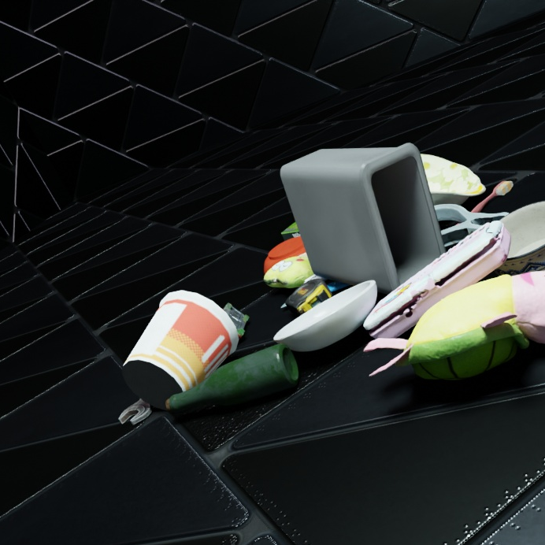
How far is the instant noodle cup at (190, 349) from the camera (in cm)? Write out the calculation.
Edges: (212, 300), (149, 404)
Physical size ~ 16.6 cm
Apparent size = sqrt((212 - 149)**2 + (404 - 300)**2) = 122 px
Focal length ~ 720 px
Depth = focal length * physical size / apparent size = 720 * 16.6 / 122 = 98.0 cm
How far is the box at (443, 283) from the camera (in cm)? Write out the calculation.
Edges: (369, 332), (509, 233)
Physical size ~ 20.1 cm
Apparent size = sqrt((509 - 369)**2 + (332 - 233)**2) = 171 px
Depth = focal length * physical size / apparent size = 720 * 20.1 / 171 = 84.6 cm
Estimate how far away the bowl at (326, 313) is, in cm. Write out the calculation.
Edges: (274, 341), (376, 284)
Physical size ~ 15.0 cm
Apparent size = sqrt((376 - 274)**2 + (341 - 284)**2) = 117 px
Depth = focal length * physical size / apparent size = 720 * 15.0 / 117 = 92.3 cm
